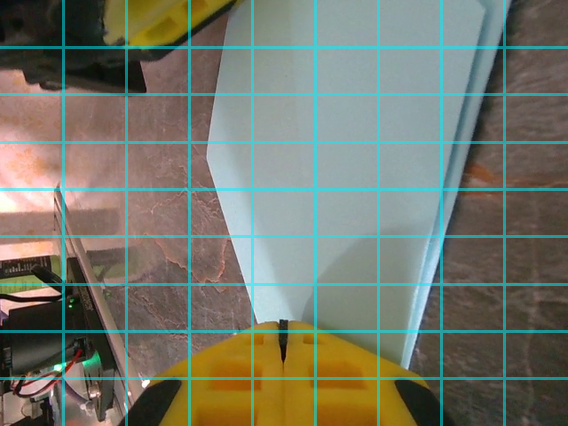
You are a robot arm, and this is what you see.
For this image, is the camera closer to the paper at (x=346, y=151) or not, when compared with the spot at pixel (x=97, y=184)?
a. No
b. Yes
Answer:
b
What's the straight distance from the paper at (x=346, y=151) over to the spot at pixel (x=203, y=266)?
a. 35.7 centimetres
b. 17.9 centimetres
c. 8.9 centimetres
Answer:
c
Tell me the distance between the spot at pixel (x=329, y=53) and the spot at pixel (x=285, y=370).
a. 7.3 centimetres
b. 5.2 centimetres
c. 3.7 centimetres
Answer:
a
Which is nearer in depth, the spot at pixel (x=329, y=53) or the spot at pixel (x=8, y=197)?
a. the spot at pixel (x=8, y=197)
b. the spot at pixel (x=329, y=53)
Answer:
b
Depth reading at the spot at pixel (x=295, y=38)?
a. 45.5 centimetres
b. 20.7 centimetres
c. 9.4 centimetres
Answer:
c
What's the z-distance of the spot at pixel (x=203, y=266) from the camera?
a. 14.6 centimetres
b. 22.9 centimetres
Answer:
a
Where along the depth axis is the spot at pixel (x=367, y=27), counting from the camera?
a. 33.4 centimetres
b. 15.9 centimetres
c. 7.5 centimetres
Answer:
c
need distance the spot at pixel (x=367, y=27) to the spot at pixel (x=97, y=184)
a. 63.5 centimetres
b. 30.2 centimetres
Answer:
b
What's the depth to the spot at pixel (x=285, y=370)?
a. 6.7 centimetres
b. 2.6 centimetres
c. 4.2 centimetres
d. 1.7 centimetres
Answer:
a
